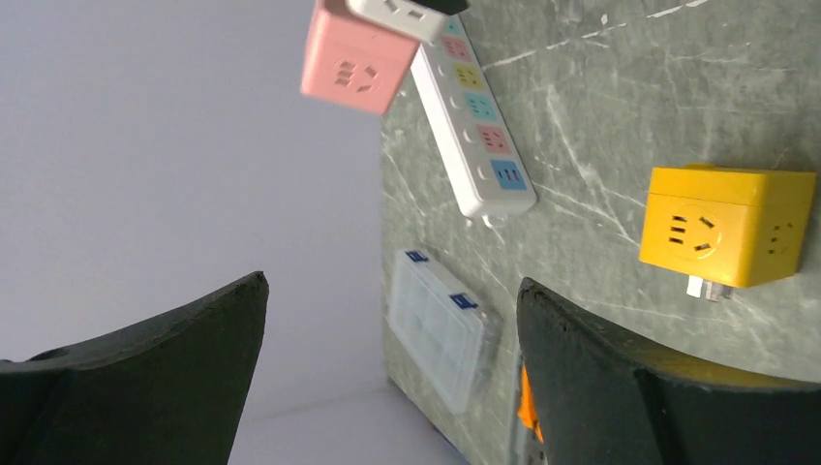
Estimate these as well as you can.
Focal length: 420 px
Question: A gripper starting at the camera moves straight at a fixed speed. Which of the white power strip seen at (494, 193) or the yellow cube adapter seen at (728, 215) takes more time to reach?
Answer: the white power strip

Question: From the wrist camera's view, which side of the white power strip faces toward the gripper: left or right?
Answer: left

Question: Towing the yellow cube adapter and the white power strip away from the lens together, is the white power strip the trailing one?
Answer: no

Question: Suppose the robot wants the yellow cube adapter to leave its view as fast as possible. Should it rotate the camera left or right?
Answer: left

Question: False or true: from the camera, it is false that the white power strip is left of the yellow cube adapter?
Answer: false

